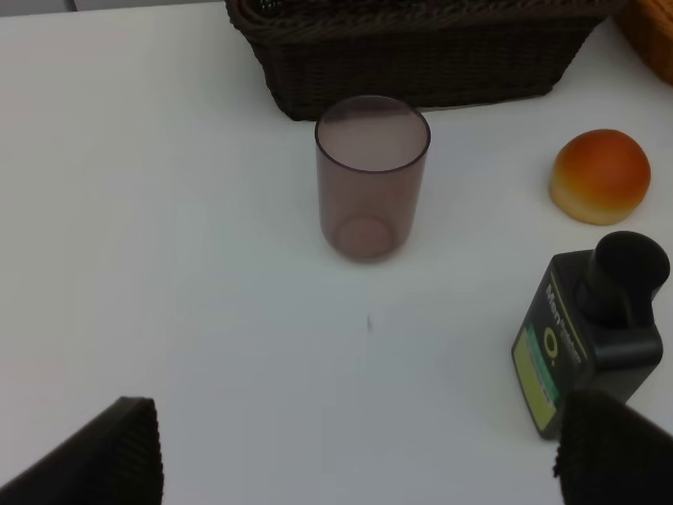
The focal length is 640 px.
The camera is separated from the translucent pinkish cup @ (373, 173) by 35.3 cm.
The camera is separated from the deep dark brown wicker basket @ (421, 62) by 48.0 cm.
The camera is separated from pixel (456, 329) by 40.0 cm.
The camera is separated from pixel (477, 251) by 43.8 cm.
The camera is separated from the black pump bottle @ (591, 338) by 28.0 cm.
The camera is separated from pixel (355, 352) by 38.9 cm.
